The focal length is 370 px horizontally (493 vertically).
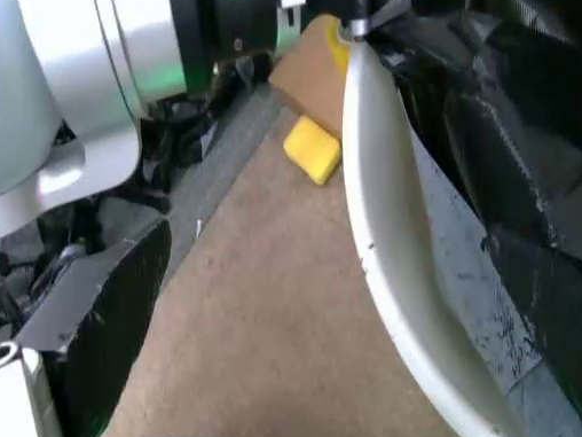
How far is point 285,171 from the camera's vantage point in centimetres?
72.4

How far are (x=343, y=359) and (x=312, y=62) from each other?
0.42 metres

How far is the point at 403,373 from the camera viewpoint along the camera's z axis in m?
0.50

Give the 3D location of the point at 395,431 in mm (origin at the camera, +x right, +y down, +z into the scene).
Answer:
(135, 206, 476)

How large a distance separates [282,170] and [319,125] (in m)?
0.10

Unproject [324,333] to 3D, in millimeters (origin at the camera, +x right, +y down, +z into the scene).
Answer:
(52, 133, 575)

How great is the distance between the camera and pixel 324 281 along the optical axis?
61.0 cm

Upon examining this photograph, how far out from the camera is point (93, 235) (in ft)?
3.46

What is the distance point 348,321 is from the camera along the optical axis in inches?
22.24

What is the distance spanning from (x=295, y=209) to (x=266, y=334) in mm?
176

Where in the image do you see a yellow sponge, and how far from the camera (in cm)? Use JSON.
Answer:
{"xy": [311, 148], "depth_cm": 67.5}

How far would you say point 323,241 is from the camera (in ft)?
2.10

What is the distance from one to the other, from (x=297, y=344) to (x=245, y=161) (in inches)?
12.96

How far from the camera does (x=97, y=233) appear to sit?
3.504 ft

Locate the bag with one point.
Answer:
(549, 174)

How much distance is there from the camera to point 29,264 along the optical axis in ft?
3.23
